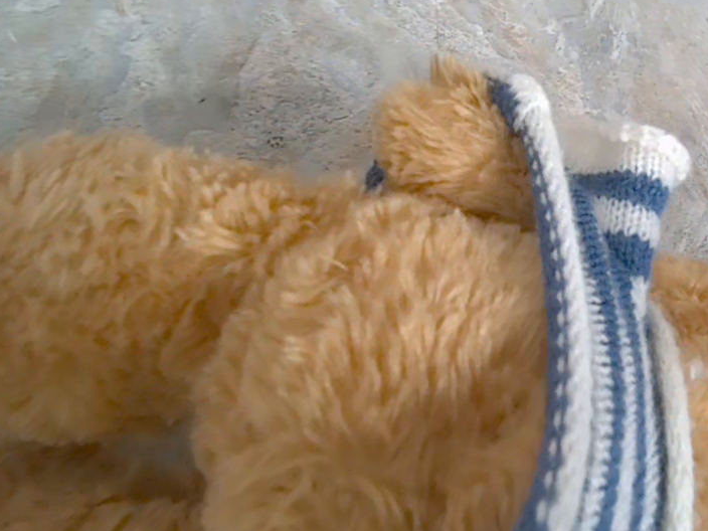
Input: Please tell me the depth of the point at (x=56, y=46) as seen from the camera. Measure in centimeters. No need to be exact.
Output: Roughly 26 cm from the viewpoint.
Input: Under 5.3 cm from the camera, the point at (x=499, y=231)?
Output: nope
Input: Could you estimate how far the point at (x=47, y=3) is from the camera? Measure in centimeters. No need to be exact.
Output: I'd say 26 cm.
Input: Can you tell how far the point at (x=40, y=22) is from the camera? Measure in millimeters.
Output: About 263 mm.
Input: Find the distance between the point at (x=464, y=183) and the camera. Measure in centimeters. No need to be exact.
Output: Maybe 14 cm.
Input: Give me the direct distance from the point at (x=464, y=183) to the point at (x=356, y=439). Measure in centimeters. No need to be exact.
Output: 5 cm or so.
